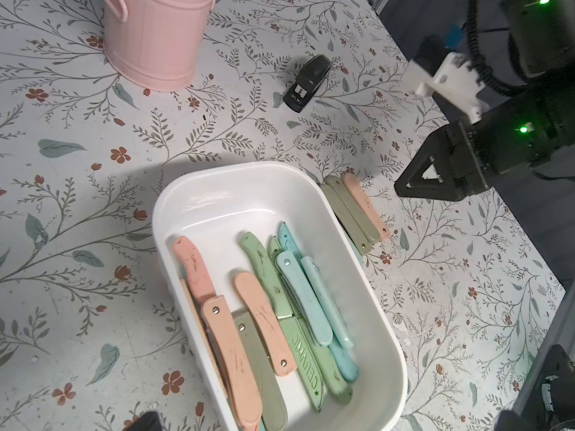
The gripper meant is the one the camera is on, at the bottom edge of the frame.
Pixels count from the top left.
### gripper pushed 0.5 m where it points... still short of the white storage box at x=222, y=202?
no

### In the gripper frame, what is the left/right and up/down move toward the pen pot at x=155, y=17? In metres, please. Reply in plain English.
You'd go 0.153 m left and 0.117 m up.

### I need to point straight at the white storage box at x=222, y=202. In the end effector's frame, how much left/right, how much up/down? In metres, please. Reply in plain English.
Shift 0.102 m left and 0.032 m down.

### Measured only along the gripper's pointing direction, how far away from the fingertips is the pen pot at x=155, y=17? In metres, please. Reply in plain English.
0.289 m forward.

